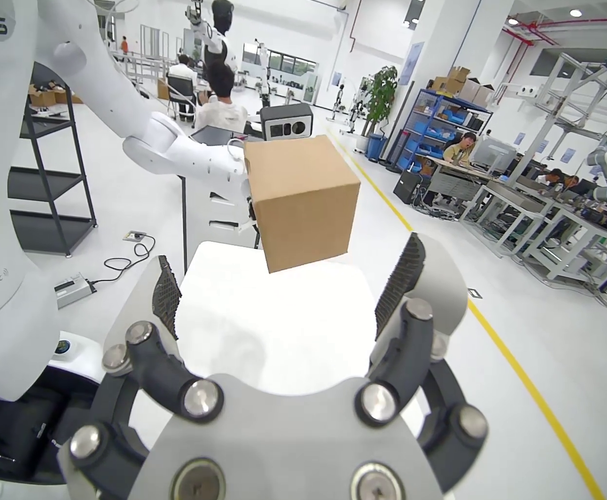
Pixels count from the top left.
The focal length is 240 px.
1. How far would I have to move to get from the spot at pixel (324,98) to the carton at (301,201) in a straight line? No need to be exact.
6.6 m
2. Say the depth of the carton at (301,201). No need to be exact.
0.2 m
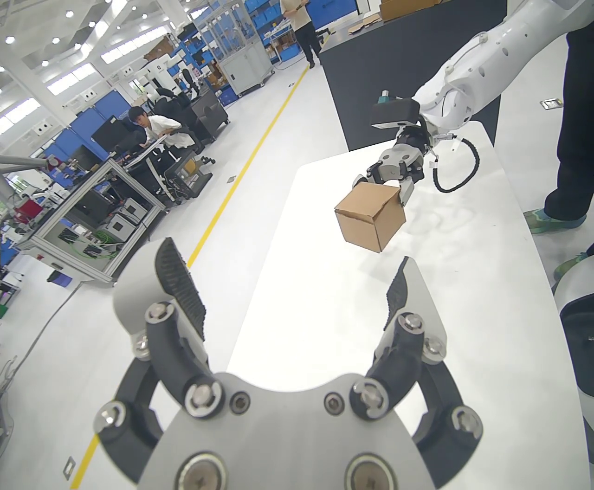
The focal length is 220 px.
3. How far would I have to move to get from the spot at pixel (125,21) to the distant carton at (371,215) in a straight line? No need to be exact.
8.5 m
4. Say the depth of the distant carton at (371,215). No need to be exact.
0.3 m
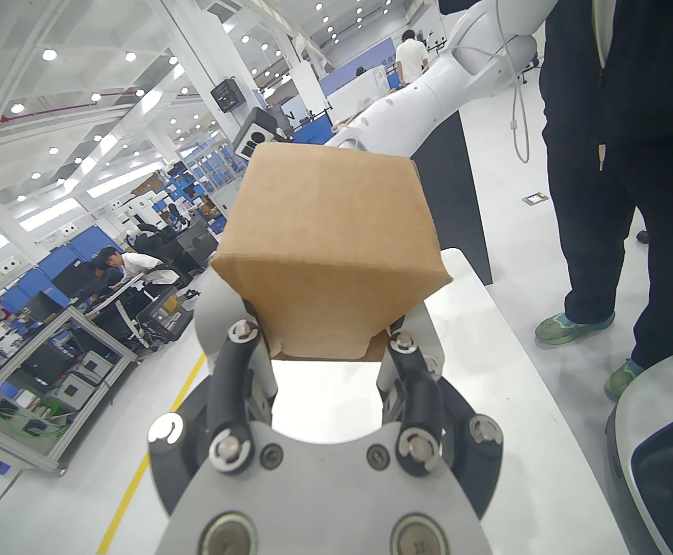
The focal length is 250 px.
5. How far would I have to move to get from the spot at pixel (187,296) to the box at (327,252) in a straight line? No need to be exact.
3.8 m
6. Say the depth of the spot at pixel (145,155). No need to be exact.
6.4 m
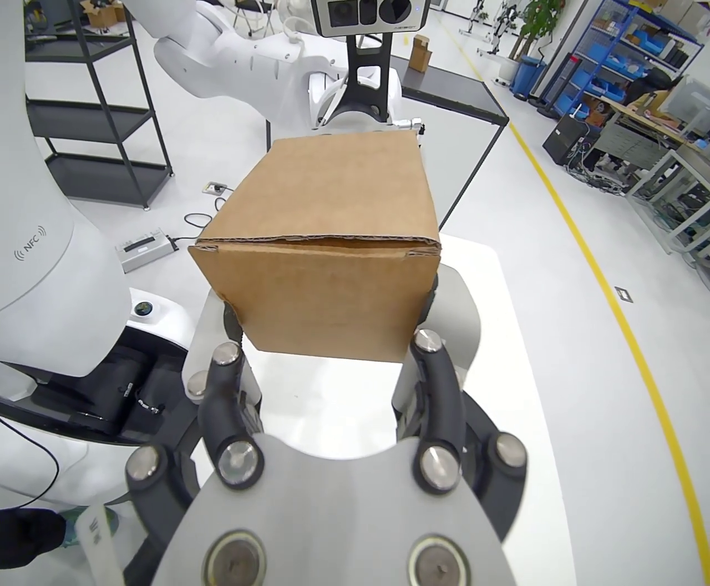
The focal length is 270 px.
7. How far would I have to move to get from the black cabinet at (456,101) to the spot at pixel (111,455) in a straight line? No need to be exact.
1.3 m
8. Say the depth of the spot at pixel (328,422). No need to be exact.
0.4 m
